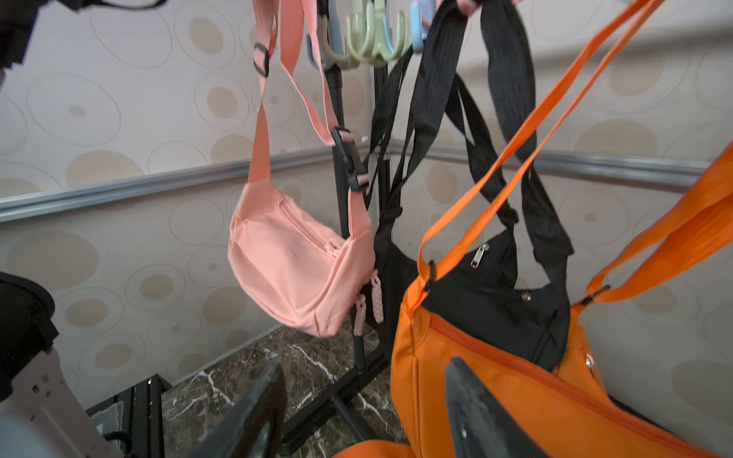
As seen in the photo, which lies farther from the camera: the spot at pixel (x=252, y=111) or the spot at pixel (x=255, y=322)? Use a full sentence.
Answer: Comparing how far the spot at pixel (x=252, y=111) and the spot at pixel (x=255, y=322) are from the camera, the farther is the spot at pixel (x=255, y=322).
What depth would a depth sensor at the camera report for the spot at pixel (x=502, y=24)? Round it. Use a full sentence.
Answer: From the viewpoint of this photo, the spot at pixel (x=502, y=24) is 7 inches away.
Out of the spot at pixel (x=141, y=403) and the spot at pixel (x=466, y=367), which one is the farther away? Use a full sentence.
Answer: Measured from the camera, the farther of the spot at pixel (x=141, y=403) and the spot at pixel (x=466, y=367) is the spot at pixel (x=141, y=403).
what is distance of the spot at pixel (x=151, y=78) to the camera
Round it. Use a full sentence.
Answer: The spot at pixel (x=151, y=78) lies at roughly 18 inches from the camera.
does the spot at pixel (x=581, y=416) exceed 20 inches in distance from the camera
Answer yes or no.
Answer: no
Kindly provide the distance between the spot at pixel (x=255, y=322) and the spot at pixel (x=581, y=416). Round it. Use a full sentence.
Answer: The real-world distance between the spot at pixel (x=255, y=322) and the spot at pixel (x=581, y=416) is approximately 29 inches.
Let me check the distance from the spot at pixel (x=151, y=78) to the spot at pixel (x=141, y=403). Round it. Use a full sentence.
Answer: distance from the spot at pixel (x=151, y=78) to the spot at pixel (x=141, y=403) is roughly 24 inches
